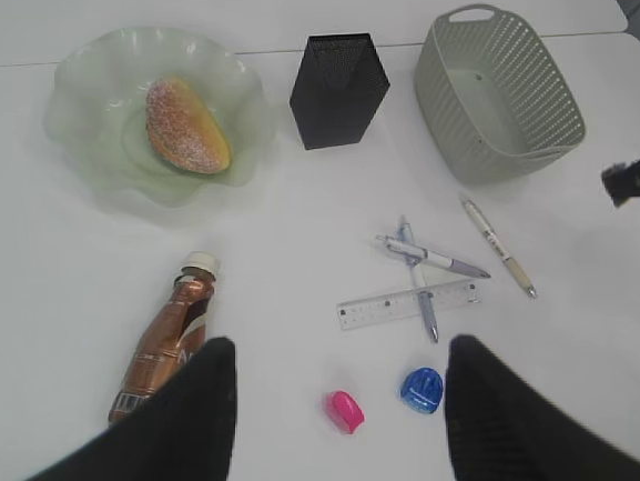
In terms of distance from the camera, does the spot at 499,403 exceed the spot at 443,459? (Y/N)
N.

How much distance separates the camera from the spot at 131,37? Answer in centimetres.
58.5

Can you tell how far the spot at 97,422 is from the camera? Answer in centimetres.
47.9

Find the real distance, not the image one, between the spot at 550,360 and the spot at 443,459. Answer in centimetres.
17.3

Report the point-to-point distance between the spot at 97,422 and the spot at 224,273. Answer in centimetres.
17.3

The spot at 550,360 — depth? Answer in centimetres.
60.8

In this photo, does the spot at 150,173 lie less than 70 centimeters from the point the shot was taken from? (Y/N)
Y.

